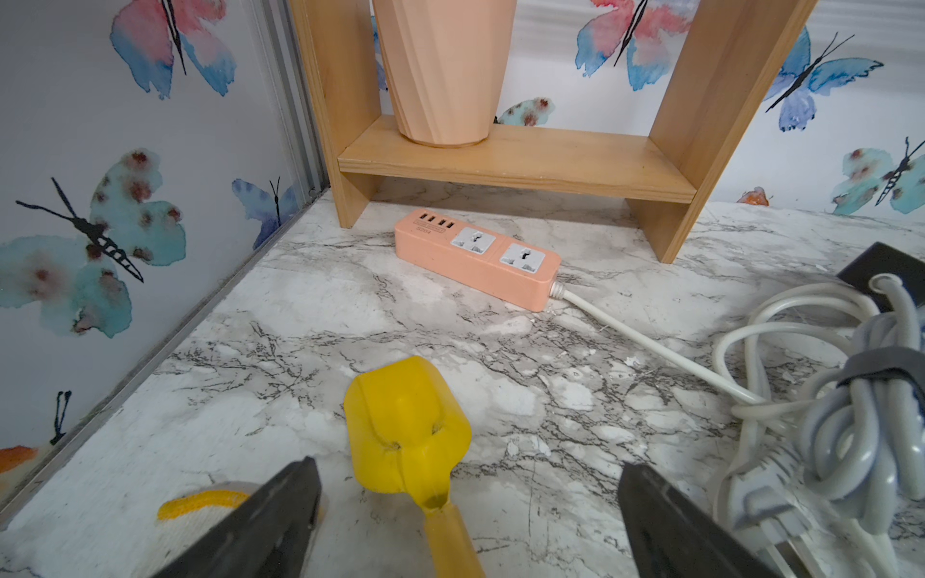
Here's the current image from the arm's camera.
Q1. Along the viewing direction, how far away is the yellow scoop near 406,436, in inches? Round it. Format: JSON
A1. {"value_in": 7}

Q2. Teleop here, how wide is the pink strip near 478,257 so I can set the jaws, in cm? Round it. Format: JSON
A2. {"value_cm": 6}

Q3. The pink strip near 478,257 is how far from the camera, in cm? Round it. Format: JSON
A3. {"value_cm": 28}

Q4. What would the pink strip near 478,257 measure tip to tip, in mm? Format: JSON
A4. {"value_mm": 153}

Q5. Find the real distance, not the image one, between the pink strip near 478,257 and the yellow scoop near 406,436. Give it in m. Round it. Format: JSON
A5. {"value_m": 0.15}

